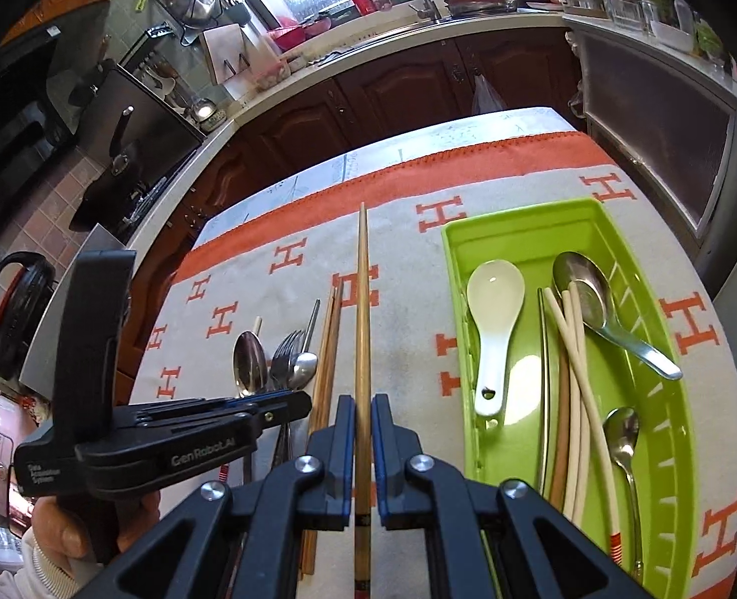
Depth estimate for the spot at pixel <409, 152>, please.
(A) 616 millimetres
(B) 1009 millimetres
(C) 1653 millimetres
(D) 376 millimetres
D
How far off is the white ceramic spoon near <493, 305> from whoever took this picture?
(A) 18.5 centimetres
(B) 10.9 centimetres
A
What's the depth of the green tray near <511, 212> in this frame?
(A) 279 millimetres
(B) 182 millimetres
B
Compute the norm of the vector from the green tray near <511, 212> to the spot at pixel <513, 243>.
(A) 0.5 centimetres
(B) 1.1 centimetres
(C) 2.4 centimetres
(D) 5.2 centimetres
C
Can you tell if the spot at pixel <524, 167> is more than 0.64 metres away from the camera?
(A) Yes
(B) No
B
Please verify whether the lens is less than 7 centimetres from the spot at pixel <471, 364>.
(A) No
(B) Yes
A
